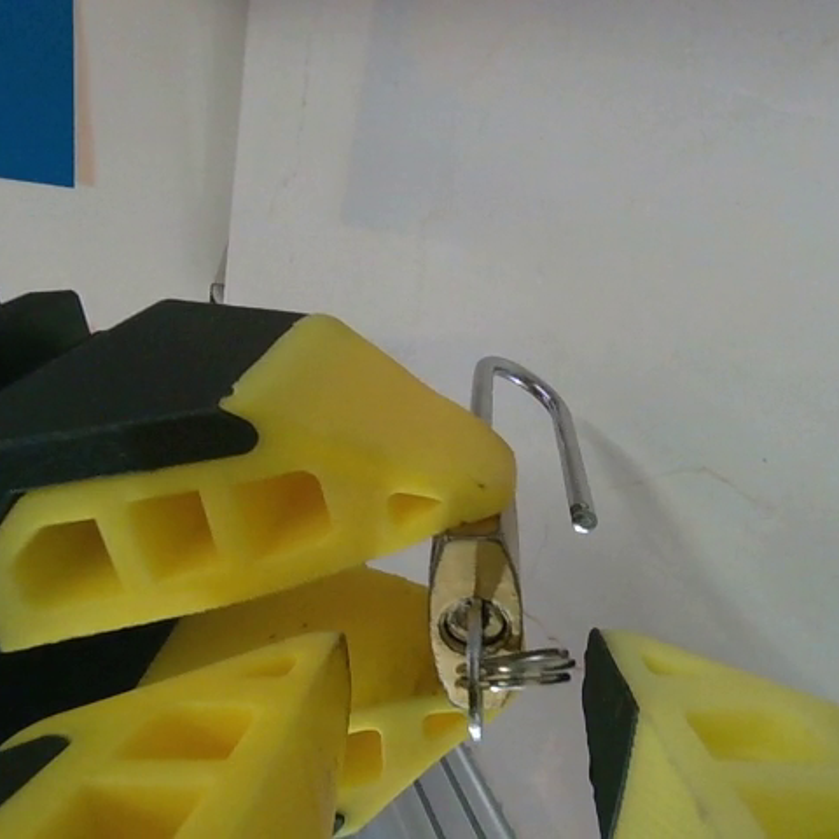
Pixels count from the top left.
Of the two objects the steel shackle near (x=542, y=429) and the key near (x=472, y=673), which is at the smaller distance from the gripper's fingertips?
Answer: The key
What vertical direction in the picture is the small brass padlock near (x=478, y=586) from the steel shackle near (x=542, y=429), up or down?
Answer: Down
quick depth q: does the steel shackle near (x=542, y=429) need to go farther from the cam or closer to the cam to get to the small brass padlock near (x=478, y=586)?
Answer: Closer
